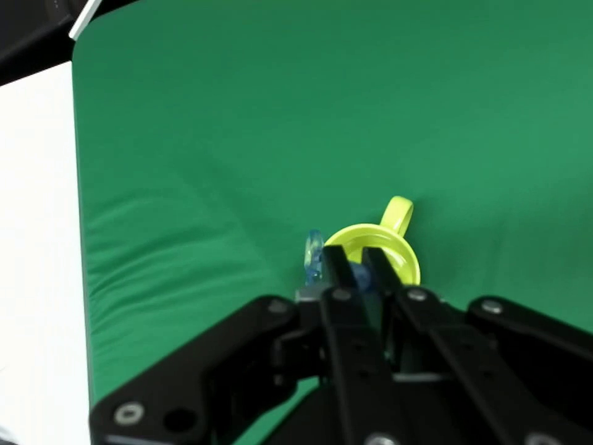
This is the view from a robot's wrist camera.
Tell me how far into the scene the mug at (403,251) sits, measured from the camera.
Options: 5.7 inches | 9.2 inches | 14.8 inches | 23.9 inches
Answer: 14.8 inches
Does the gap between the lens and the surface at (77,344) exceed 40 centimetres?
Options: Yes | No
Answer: Yes
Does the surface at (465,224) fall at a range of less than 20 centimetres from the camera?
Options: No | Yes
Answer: No
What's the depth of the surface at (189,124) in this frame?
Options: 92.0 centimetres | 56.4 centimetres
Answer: 56.4 centimetres
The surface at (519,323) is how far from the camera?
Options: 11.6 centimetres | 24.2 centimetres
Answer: 11.6 centimetres
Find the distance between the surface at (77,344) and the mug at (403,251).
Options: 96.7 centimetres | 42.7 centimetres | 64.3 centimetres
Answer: 42.7 centimetres
